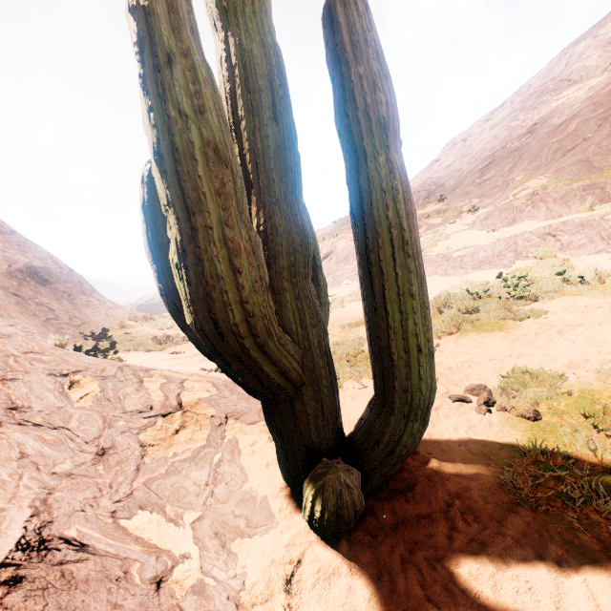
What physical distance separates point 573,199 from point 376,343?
51.1 ft

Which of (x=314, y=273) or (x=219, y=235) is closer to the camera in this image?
(x=219, y=235)

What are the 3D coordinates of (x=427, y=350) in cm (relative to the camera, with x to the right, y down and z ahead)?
(71, 27, 179)

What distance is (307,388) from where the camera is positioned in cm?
180

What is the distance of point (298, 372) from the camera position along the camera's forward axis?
5.49ft

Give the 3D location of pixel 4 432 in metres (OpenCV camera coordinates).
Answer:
(-1.62, 0.69, 1.64)

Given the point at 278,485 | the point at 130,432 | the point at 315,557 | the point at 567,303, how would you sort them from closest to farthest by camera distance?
the point at 315,557 < the point at 278,485 < the point at 130,432 < the point at 567,303

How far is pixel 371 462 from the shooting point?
1.84 metres

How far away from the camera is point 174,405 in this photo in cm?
265

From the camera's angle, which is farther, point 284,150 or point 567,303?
point 567,303

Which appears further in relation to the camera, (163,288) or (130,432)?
(130,432)

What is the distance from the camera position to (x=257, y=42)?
1744 millimetres

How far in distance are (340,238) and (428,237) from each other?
10.2m

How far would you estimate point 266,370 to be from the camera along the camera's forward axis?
1500 mm

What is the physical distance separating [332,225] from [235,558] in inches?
1389

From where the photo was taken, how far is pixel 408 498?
1845 millimetres

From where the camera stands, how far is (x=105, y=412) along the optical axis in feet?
7.63

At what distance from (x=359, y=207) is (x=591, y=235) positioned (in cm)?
1223

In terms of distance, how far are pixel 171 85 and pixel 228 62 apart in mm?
844

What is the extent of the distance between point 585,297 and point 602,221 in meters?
5.90

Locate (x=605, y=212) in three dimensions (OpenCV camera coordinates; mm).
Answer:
(10028, -3109, 10203)

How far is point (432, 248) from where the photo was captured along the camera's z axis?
50.6 ft

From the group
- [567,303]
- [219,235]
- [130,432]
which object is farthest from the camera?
[567,303]
